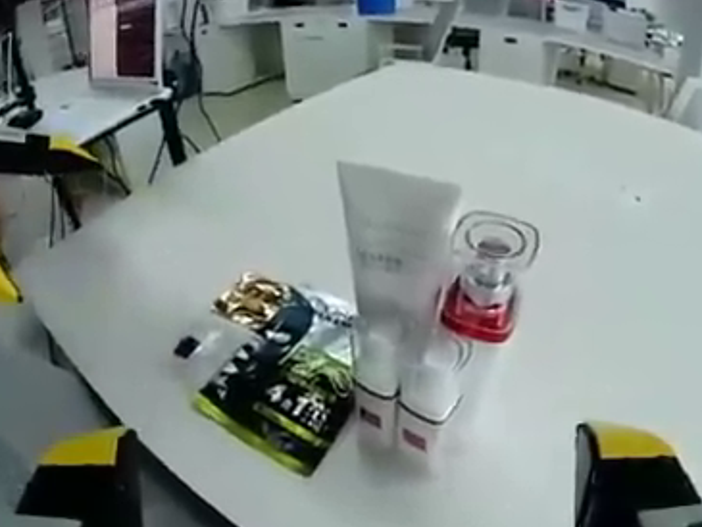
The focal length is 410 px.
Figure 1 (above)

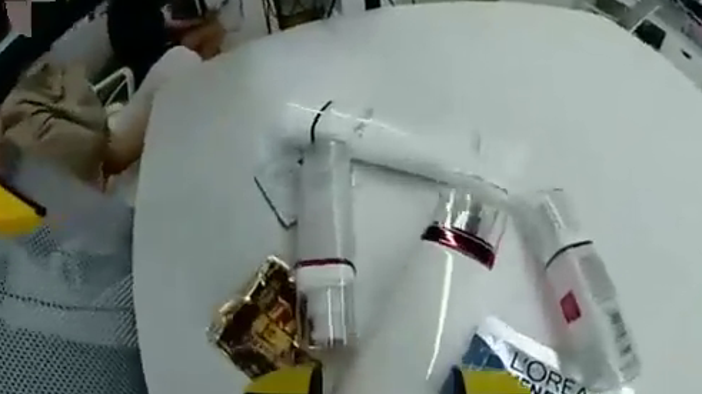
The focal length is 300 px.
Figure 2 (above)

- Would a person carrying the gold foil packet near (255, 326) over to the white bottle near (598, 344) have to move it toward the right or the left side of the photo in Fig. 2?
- right
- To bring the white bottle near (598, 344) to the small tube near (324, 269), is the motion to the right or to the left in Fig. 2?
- left
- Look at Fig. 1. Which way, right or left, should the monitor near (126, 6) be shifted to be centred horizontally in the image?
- right
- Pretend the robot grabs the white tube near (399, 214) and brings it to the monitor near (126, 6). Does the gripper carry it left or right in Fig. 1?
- left
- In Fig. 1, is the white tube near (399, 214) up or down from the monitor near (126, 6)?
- down
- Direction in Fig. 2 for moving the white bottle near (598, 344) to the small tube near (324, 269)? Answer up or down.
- up
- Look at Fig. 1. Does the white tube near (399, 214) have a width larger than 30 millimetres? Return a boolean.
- true
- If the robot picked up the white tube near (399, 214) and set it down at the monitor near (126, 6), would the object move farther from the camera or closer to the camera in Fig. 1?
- farther
